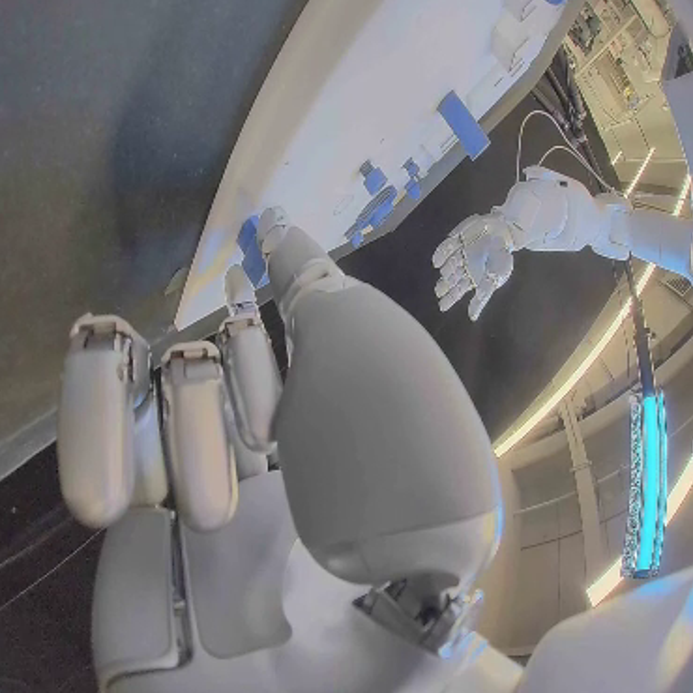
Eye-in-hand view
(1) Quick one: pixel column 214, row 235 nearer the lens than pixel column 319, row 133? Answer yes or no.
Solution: no
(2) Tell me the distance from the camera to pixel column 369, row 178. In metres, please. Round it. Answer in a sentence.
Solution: The camera is 0.13 meters from pixel column 369, row 178.
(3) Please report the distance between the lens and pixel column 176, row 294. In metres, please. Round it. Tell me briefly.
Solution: Maybe 0.13 meters.
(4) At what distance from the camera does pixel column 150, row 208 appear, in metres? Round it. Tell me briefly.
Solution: Estimated at 0.07 meters.
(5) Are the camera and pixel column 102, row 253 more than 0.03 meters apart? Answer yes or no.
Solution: yes
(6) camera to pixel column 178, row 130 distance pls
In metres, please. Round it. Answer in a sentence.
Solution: That's 0.05 meters.
